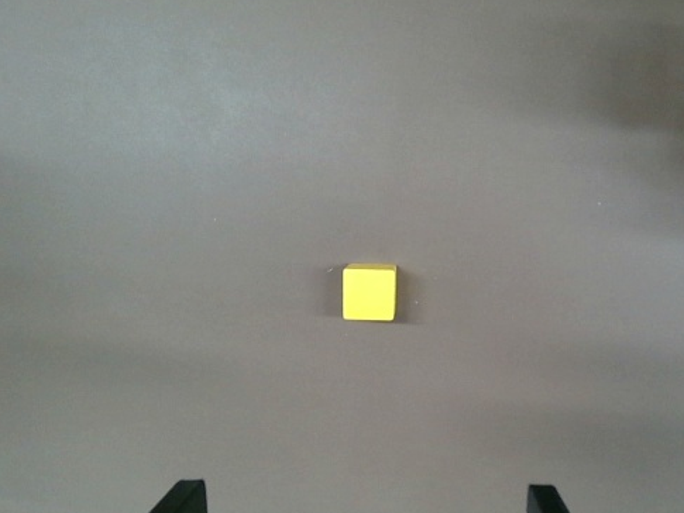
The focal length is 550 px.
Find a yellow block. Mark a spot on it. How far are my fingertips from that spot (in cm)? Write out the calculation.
Where the fingertips would meet: at (372, 498), depth ≈ 16.4 cm
Yellow block: at (368, 283), depth ≈ 52.4 cm
Ahead = object depth − fingertip depth = 52.4 − 16.4 = 36.0 cm
Right of the fingertips ≈ -2.7 cm
Down from the fingertips ≈ -7.5 cm
Straight-line distance = √(ahead² + right² + down²) = √(36.0² + (-2.7)² + (-7.5)²) = 36.9 cm
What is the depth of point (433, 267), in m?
0.567
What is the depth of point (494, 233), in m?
0.558
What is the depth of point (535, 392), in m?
0.587
